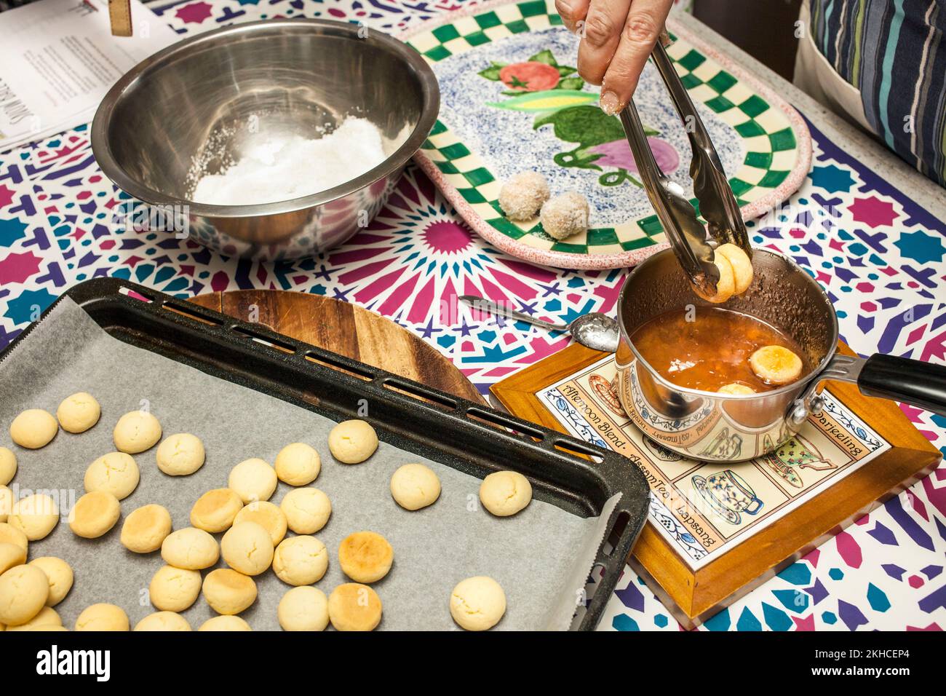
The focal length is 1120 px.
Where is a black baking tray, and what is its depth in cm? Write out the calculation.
Location: (390, 411)
Endpoints: (73, 288), (645, 520)
Span in pixels = sqrt((645 - 73)**2 + (520 - 288)**2) = 617 px
Actual span ~ 43.0 cm
Distance = focal length * actual span / span in pixels = 1120 * 43.0 / 617 = 78.1 cm
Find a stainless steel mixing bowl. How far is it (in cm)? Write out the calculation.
Location: (256, 104)
Endpoints: (94, 155), (438, 93)
Span in pixels = sqrt((438 - 94)**2 + (155 - 93)**2) = 350 px
Actual span ~ 30.2 cm
Distance = focal length * actual span / span in pixels = 1120 * 30.2 / 350 = 96.6 cm
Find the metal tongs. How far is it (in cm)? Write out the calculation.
Location: (703, 186)
Endpoints: (653, 47), (714, 293)
Span in pixels = sqrt((714 - 653)**2 + (293 - 47)**2) = 253 px
Actual span ~ 17.3 cm
Distance = focal length * actual span / span in pixels = 1120 * 17.3 / 253 = 76.6 cm
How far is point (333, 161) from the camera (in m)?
0.965
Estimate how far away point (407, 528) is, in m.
0.737
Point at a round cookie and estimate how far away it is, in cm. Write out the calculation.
Location: (478, 603)
Endpoints: (453, 617), (501, 589)
Span in pixels = sqrt((501 - 453)**2 + (617 - 589)**2) = 56 px
Actual span ~ 3.4 cm
Distance = focal length * actual span / span in pixels = 1120 * 3.4 / 56 = 68.0 cm
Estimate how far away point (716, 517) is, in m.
0.735
